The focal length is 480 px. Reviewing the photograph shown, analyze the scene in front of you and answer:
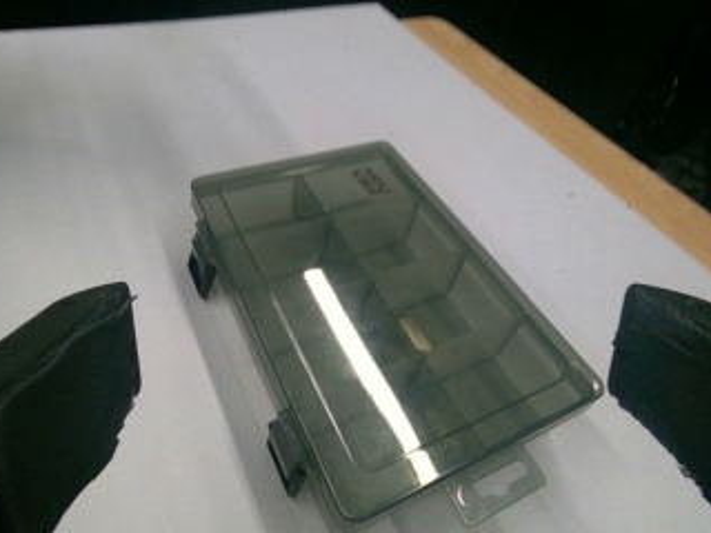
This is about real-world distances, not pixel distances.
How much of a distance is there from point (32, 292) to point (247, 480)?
160mm

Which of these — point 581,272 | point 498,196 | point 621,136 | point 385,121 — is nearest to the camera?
point 581,272

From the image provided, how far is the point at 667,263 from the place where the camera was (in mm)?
354

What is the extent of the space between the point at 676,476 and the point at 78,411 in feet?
0.93

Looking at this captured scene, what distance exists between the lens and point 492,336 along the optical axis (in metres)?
0.24

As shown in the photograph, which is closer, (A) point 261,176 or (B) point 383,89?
(A) point 261,176

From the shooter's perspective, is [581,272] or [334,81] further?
[334,81]

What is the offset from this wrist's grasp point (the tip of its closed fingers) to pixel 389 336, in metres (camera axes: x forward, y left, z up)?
(0.117, -0.013, -0.027)

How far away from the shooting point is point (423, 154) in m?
0.40

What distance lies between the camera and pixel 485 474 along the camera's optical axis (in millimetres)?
196

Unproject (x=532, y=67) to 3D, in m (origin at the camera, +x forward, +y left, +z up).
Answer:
(1.610, -0.577, 0.653)

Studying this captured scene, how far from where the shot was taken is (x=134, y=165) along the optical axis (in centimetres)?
33.9

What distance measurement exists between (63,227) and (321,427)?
0.21 metres

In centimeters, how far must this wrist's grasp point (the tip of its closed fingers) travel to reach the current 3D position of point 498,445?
11.8

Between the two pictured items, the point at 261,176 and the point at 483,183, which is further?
the point at 483,183

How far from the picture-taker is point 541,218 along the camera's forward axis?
0.37 metres

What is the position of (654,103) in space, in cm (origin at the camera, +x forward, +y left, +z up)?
(155.1, -93.2, 51.1)

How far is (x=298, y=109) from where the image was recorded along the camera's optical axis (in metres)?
0.42

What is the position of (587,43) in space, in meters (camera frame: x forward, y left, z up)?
(1.482, -0.696, 0.672)

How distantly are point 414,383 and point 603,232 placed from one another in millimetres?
233

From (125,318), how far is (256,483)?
6.34 inches

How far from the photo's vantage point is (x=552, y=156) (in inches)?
16.81

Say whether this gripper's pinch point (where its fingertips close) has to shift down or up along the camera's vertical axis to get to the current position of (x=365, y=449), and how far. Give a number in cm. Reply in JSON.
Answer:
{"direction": "down", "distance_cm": 6.4}

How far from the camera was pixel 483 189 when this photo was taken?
1.251ft

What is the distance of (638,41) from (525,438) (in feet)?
5.11

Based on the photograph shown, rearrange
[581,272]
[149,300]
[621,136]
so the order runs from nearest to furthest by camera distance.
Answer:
[149,300], [581,272], [621,136]

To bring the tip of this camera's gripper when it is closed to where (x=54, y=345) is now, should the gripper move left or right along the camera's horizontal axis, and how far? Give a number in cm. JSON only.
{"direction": "left", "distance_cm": 4.4}
